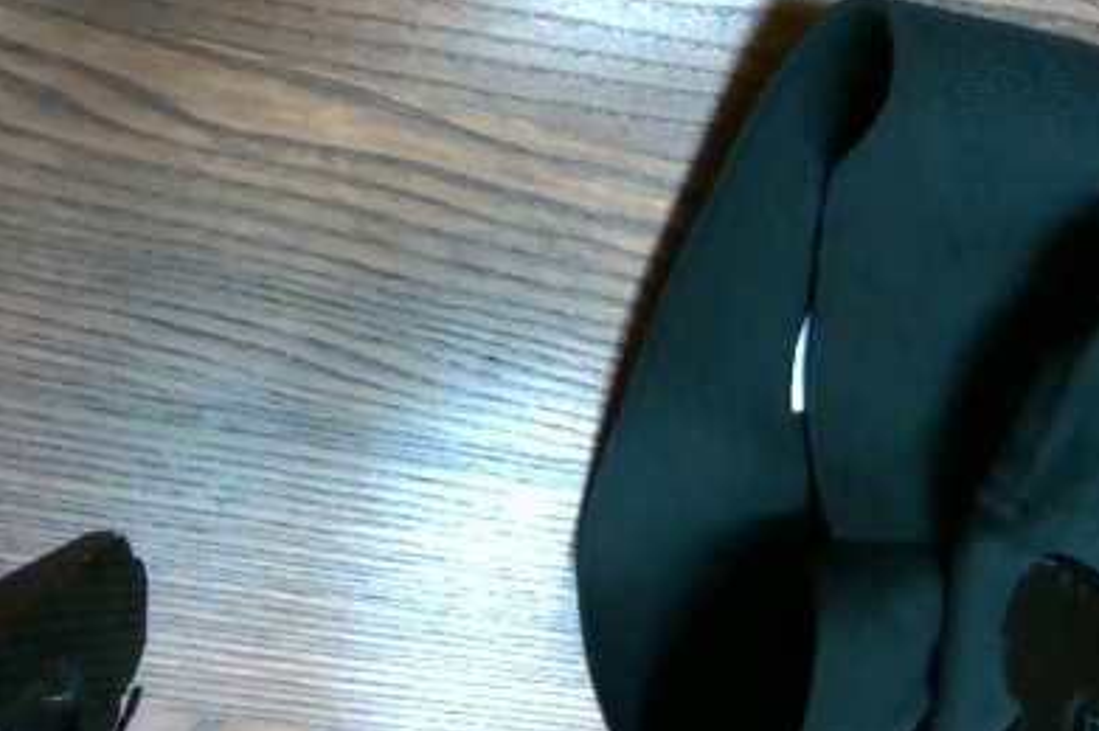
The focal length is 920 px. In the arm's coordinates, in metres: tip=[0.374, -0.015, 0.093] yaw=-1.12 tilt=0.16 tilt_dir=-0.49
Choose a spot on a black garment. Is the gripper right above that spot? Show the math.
Black garment: at (1080, 265)
Spot straight below the gripper: (514, 255)
Offset right in the image ≈ 0.118 m
Offset up in the image ≈ -0.002 m
Image right, in the arm's axes = (cos(yaw), sin(yaw)) = (cos(-1.12), sin(-1.12)) = (0.436, -0.900)
Image up, in the arm's axes = (-sin(yaw), cos(yaw)) = (0.900, 0.436)
Move = offset right × image right + offset up × image up = 0.118 × (0.436, -0.900) + (-0.002) × (0.900, 0.436) = (0.050, -0.107) m
Target = tip + move = (0.374, -0.015) + (0.050, -0.107) = (0.424, -0.122) m
Distance to move = √(0.050² + (-0.107)²) = 0.118 m
Lined up (within 0.02 m)? 0.118 ≥ 0.02, so no
